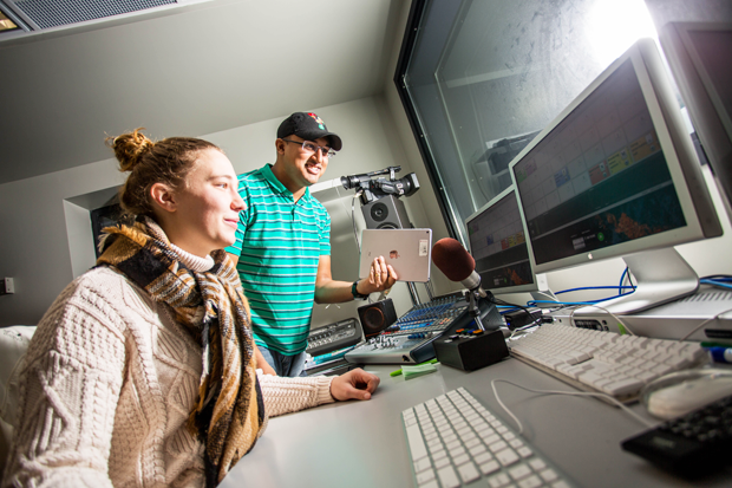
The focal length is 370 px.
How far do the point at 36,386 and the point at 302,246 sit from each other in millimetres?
1328

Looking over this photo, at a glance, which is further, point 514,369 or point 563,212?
point 563,212

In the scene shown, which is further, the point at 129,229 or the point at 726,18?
the point at 129,229

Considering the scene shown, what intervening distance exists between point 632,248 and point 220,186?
35.9 inches

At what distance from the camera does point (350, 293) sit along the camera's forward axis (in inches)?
70.0

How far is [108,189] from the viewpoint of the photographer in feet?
9.46

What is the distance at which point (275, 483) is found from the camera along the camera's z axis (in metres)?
0.55

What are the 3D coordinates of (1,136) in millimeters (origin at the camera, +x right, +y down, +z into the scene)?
(-2345, -692, 2361)

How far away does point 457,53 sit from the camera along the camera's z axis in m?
1.97

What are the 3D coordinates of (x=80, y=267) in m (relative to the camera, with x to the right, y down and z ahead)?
(-2.25, 0.19, 2.89)

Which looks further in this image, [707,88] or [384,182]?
[384,182]

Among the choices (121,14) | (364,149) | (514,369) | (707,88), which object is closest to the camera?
(707,88)

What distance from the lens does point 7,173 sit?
2783 millimetres

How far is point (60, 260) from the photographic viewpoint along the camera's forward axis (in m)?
2.85

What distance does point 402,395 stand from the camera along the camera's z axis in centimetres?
80

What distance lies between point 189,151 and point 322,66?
181 centimetres

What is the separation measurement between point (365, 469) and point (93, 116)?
9.10 feet

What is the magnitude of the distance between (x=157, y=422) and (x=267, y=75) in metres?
2.26

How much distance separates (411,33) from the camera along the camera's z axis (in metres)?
2.14

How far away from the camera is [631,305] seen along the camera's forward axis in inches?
29.9

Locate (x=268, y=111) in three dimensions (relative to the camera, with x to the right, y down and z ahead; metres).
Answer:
(-0.74, -1.01, 2.80)

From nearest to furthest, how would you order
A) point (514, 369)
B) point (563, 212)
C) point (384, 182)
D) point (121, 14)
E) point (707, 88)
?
1. point (707, 88)
2. point (514, 369)
3. point (563, 212)
4. point (121, 14)
5. point (384, 182)

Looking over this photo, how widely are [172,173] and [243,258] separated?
2.76 ft
